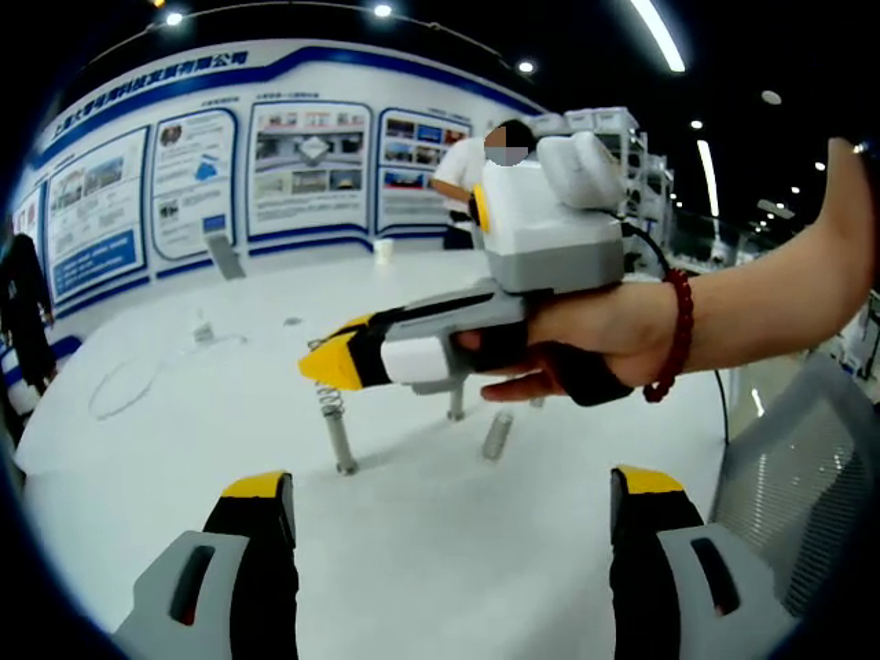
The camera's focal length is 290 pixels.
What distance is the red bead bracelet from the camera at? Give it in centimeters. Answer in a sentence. In this image, the depth of the red bead bracelet is roughly 11 centimetres.
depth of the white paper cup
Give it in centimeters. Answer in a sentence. The range from the camera to the white paper cup is 95 centimetres.
